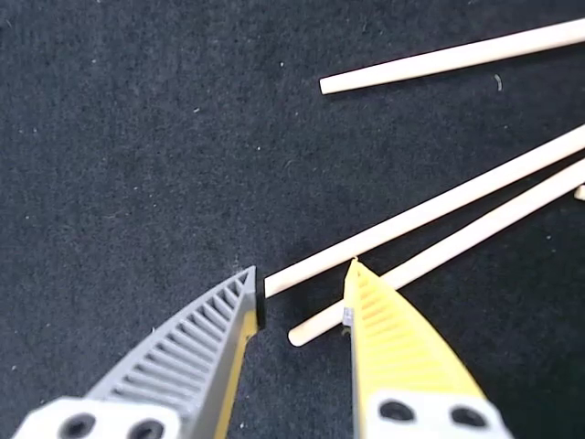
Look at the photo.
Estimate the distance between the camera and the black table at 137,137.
About 14.2 cm.

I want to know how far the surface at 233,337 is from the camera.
Its depth is about 10.0 cm.

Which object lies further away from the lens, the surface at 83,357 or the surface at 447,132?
I think the surface at 83,357.

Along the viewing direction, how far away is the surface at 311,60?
13.1 cm or so.

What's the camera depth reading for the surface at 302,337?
It's 13.1 cm away.

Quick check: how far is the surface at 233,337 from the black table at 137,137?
~7.9 cm

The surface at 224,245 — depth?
The camera is 13.6 cm from the surface at 224,245.

